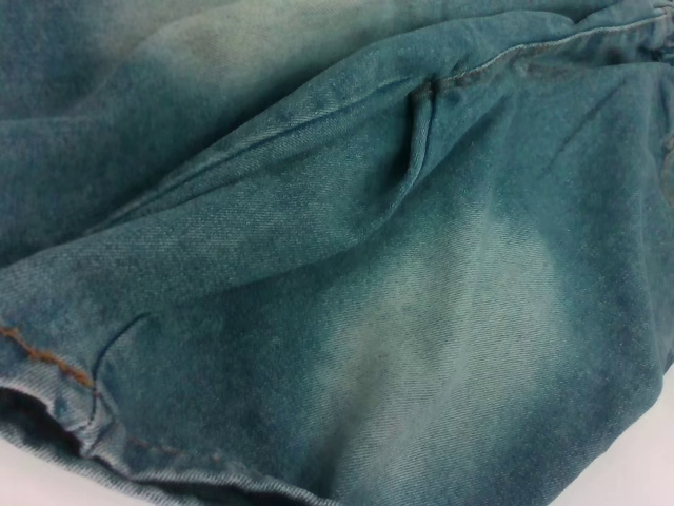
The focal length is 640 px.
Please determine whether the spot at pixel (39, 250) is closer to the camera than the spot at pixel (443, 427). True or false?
True
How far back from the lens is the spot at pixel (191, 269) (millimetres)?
Approximately 204 mm
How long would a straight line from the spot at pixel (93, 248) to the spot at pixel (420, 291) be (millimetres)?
Approximately 138 mm
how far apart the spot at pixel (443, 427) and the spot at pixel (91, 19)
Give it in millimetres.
Approximately 208 mm
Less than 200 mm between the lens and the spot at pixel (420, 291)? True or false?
False
